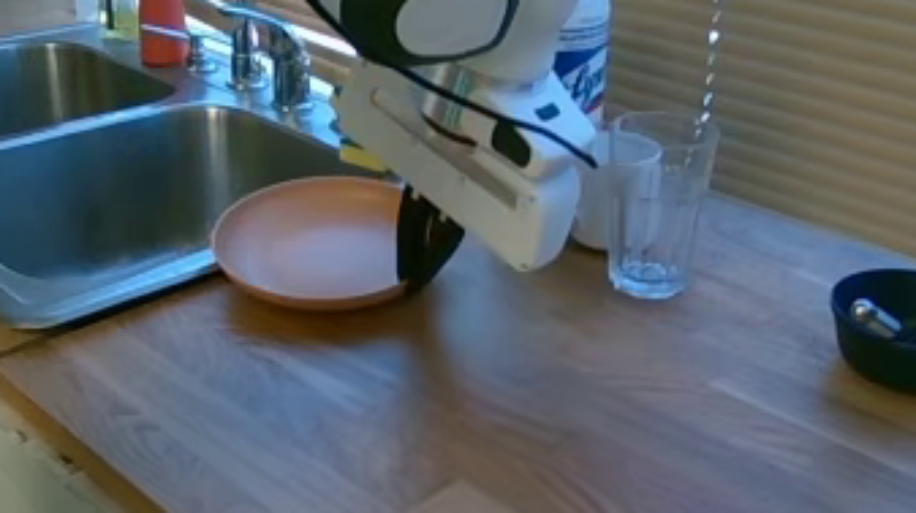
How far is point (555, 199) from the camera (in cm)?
69.2
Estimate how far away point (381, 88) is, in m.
0.751
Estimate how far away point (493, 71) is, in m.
0.658
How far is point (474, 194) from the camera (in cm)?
73.1
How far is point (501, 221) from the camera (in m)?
0.725
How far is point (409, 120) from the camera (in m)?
0.747
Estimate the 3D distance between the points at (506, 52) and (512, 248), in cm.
13.4
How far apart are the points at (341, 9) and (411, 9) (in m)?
0.038
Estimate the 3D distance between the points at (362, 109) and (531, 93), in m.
0.147
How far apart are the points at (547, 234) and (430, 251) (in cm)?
12.0
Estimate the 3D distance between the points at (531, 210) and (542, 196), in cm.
1.6
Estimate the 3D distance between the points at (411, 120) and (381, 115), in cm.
2.7
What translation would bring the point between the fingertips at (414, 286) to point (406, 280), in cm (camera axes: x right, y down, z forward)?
-0.6, -0.3, -1.3
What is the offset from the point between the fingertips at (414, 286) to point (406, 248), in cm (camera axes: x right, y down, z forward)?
-0.5, -2.6, -3.0
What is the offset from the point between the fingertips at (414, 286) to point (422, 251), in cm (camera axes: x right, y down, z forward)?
0.8, -2.3, -4.1
